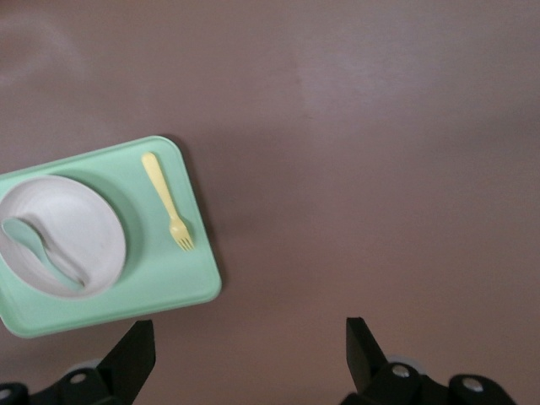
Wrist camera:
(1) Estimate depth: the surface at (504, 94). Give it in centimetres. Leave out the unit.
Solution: 43.1
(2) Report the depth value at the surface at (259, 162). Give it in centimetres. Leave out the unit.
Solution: 46.7
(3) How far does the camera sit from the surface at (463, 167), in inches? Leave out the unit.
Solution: 18.1
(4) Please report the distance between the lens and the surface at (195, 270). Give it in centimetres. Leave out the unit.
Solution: 51.3
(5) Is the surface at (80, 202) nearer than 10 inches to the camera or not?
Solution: No
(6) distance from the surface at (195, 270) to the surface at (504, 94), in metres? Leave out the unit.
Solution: 0.506
